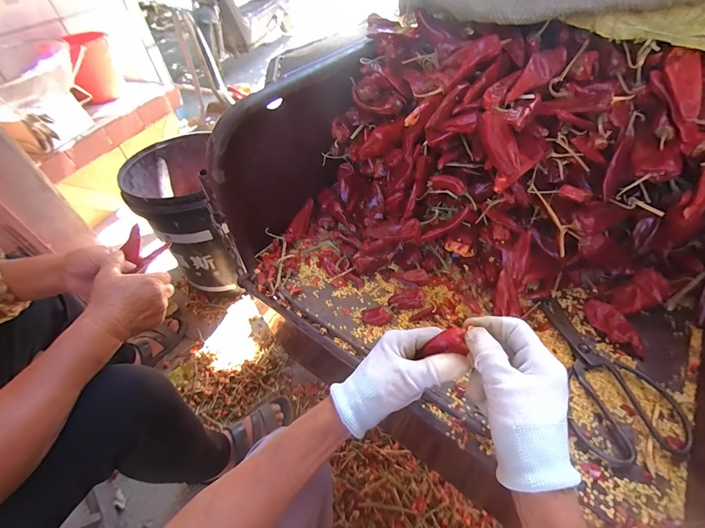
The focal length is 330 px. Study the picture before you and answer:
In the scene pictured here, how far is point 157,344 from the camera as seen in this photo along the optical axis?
0.889 m

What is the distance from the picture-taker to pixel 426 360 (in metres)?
0.305

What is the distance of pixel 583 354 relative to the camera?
0.371 m

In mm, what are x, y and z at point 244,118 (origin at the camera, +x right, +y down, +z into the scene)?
(-122, -164, 373)

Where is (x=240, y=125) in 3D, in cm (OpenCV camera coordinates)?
(-12.6, -15.6, 37.2)

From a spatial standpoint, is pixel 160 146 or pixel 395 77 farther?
pixel 160 146

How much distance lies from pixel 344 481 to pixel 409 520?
0.138 metres

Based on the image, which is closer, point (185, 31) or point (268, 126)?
point (268, 126)

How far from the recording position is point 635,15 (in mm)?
349

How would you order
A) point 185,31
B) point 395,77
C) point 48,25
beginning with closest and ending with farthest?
1. point 395,77
2. point 48,25
3. point 185,31

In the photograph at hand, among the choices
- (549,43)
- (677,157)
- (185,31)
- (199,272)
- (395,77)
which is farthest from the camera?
(185,31)

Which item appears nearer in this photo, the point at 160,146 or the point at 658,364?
the point at 658,364

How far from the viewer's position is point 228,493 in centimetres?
29.5

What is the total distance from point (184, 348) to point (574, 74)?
99.7 cm

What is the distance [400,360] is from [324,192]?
33.8 cm

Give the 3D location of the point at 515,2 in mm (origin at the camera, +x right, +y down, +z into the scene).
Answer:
(184, -295, 372)

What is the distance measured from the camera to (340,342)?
0.419 metres

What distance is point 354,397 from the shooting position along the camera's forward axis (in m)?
0.303

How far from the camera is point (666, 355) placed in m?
0.375

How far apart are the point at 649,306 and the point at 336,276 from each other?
0.401m

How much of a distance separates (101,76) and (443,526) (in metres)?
1.796

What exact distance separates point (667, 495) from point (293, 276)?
453 millimetres

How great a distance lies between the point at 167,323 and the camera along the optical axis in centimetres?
93.7
